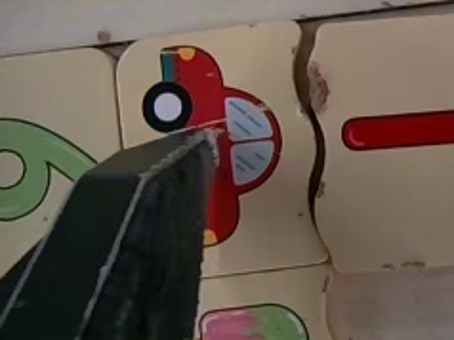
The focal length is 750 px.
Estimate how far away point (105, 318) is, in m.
0.064
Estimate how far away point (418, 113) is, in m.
0.105
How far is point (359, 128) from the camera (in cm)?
10.5
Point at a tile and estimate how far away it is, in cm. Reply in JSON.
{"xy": [407, 88], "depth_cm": 10.6}
